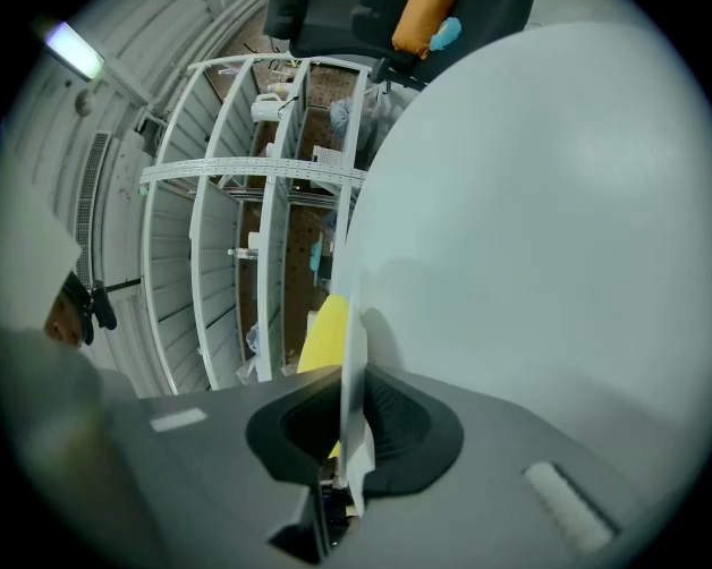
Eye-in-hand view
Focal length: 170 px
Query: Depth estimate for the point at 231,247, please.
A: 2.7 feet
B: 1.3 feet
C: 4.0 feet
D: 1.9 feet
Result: C
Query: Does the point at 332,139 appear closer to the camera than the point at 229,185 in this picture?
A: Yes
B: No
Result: B
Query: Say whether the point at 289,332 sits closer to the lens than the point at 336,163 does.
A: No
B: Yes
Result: A
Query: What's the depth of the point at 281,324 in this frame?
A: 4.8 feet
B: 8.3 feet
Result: A
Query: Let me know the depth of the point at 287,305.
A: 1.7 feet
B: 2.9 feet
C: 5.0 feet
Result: C
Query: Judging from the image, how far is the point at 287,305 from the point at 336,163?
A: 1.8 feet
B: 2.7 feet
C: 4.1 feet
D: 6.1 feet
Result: C
